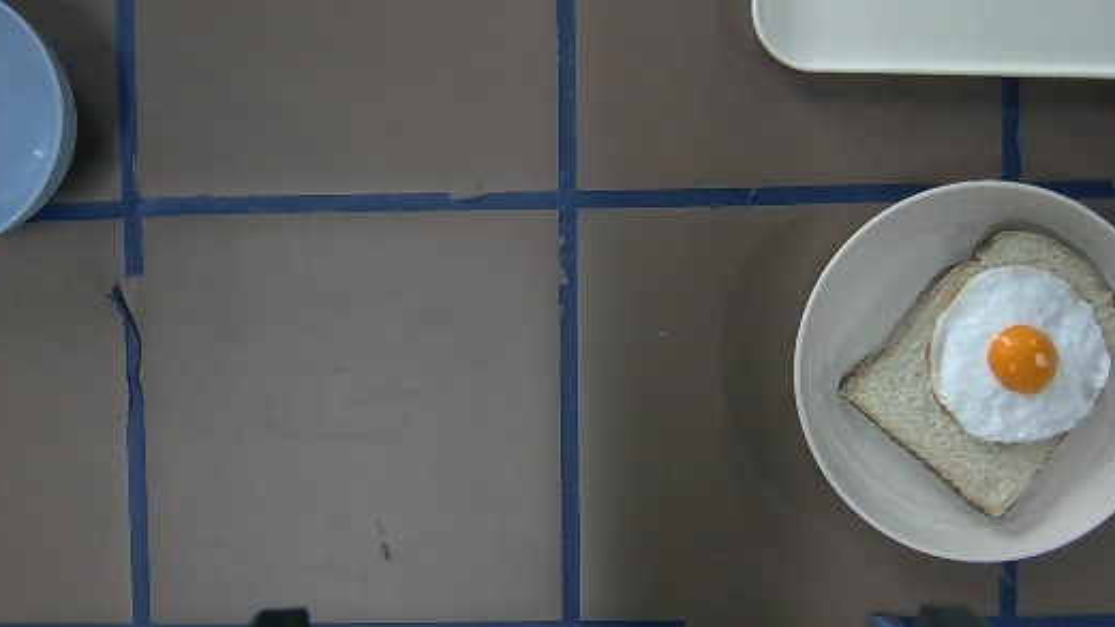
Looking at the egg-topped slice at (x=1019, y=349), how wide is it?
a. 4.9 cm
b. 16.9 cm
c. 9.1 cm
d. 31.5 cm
c.
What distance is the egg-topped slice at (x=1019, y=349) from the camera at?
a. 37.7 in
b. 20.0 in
b.
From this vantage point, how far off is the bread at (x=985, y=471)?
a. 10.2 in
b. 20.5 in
b.
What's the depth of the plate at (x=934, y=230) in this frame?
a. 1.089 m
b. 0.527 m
b.
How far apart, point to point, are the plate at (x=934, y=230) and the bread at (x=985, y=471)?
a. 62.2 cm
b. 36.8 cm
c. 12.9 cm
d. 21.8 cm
c.
